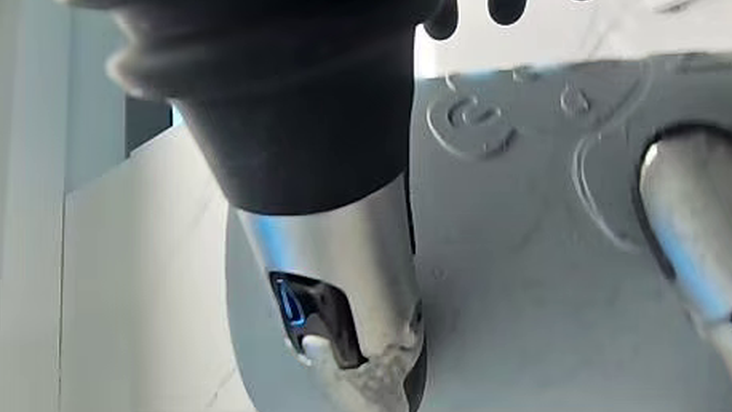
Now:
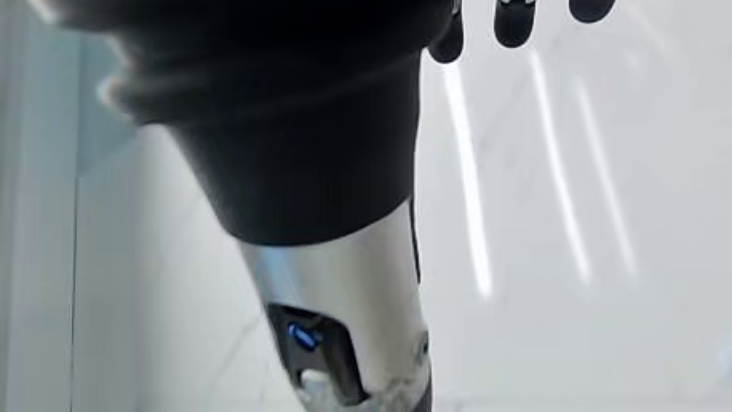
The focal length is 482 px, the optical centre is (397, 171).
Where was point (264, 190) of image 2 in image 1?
on the gripper
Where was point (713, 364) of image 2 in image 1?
out of view
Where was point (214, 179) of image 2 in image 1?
on the gripper
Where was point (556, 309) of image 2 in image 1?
hidden
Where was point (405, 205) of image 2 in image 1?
on the gripper
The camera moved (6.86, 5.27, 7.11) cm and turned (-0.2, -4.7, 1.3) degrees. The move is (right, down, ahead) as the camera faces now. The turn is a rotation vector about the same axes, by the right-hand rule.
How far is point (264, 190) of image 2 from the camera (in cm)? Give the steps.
Same point in image 1: it moves with the camera, so can't triangulate
Estimated depth ≈ 5.3 cm
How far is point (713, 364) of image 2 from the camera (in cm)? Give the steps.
Same point in image 1: out of view, so can't triangulate
Estimated depth ≈ 54.5 cm
